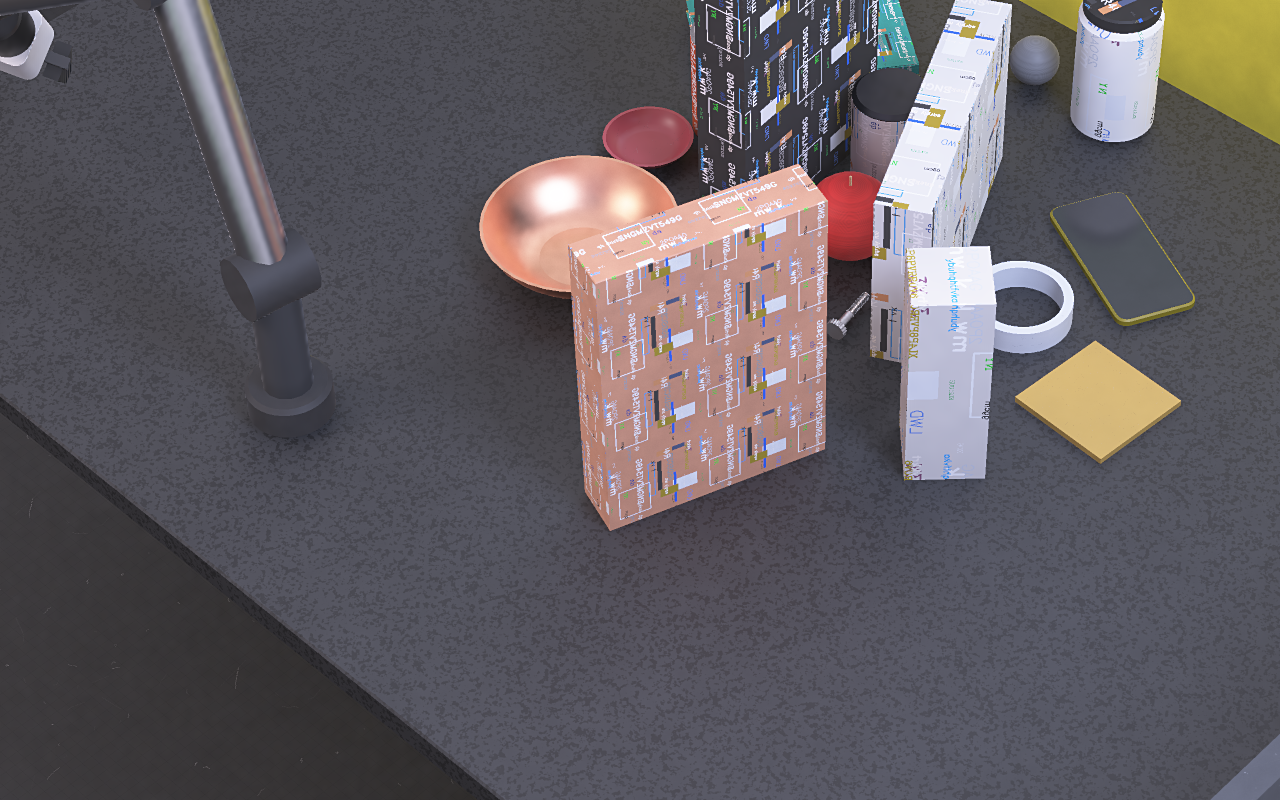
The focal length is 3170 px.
what's the real distance pixel 1126,376 to the bowl near 563,214 0.54 meters
what's the real distance pixel 923,172 to the box near 701,344 0.28 meters
what's the real distance pixel 26,521 to the phone near 1122,259 1.38 meters
what's the real distance pixel 346,441 to pixel 1145,245 0.75 meters
